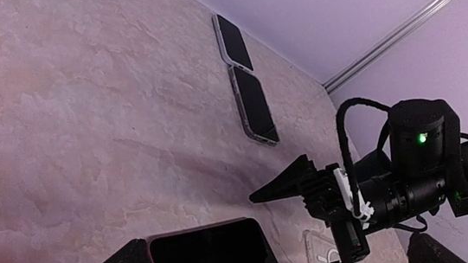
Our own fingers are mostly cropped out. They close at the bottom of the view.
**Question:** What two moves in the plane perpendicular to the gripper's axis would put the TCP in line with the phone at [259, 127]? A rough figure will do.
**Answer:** Move 2 centimetres to the left and 15 centimetres down.

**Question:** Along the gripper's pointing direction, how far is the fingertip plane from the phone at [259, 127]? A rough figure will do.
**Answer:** Approximately 35 centimetres.

